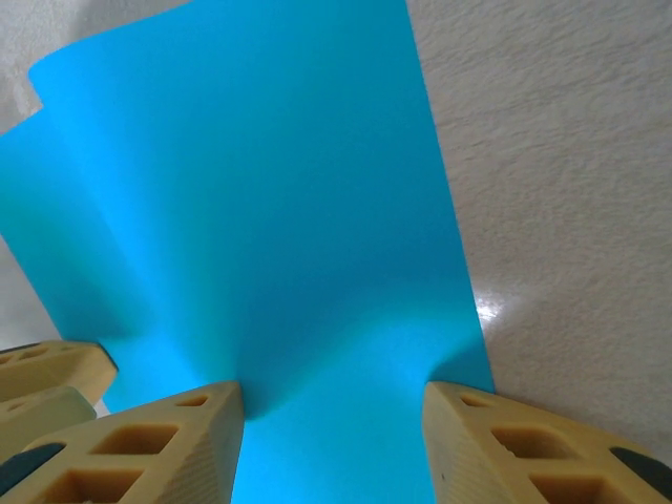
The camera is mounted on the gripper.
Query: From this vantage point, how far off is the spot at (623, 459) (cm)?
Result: 6.0 cm
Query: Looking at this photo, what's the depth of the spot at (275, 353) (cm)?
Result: 10.9 cm
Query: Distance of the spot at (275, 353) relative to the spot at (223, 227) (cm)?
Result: 3.6 cm
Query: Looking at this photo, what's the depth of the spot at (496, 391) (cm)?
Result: 8.2 cm
